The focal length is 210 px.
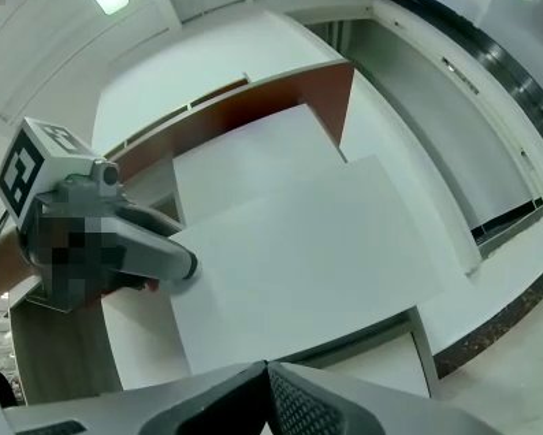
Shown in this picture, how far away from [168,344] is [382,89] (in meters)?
2.599

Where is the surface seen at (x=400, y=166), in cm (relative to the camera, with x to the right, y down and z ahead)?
(46.1, -20.1, 69.4)

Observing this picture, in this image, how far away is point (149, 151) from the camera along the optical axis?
0.915ft

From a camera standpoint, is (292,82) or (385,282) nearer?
(385,282)

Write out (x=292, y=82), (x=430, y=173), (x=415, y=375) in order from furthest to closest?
1. (x=430, y=173)
2. (x=292, y=82)
3. (x=415, y=375)

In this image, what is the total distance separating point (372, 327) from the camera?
0.187 meters

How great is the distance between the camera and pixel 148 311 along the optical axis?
1.928 ft

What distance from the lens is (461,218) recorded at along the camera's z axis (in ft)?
1.926

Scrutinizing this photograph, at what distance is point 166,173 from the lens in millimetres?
285

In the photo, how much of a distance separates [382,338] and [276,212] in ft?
0.550

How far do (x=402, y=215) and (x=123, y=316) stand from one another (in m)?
0.846

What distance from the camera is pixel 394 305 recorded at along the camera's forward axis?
0.437ft

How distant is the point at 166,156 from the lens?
29.6 cm

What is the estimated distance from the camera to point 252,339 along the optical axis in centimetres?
13.6

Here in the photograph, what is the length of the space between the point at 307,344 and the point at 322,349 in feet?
0.236

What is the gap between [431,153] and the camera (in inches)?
61.19

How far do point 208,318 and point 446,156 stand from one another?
6.884ft

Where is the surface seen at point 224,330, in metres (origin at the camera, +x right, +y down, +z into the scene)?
(-0.036, 0.085, 0.140)

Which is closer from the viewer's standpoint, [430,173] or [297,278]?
[297,278]

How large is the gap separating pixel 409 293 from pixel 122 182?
402 mm

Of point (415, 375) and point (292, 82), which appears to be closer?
point (415, 375)

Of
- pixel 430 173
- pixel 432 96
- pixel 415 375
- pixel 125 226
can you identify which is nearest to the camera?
pixel 125 226

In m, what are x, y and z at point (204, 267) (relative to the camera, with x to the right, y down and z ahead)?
(-0.052, 0.038, 0.153)
